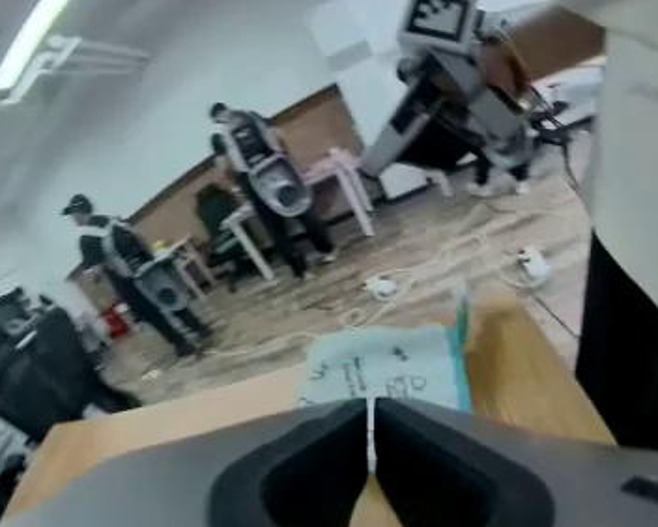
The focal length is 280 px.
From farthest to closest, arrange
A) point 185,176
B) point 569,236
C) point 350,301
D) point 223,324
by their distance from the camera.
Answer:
point 185,176 > point 223,324 > point 350,301 > point 569,236

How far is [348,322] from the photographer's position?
5.360 feet

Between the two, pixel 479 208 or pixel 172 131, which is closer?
pixel 479 208

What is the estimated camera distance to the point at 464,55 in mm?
189

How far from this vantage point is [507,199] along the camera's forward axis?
184.9cm

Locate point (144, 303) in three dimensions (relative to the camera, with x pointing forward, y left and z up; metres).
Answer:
(2.289, 1.615, -0.349)

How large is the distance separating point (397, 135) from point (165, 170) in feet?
11.744

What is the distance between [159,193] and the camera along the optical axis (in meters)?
3.225

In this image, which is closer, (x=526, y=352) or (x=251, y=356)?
(x=526, y=352)

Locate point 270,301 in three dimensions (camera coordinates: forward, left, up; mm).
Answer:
(2407, 506, -327)

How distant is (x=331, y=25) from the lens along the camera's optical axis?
2035 millimetres

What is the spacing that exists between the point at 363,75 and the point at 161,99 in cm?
216.1

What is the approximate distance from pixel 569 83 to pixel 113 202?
5.497 m

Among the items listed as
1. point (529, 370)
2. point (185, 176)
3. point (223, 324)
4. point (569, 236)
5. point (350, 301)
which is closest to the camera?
point (529, 370)

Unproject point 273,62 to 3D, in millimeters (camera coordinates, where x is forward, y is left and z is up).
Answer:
(2347, 566, 1892)

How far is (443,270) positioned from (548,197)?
988mm

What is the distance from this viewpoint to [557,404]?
155mm

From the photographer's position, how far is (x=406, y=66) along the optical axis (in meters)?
0.241

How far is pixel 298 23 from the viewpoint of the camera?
6.985ft

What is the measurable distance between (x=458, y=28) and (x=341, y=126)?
267.8 cm

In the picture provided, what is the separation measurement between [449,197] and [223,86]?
245.8cm

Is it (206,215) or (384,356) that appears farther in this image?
(206,215)

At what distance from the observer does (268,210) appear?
7.094 ft
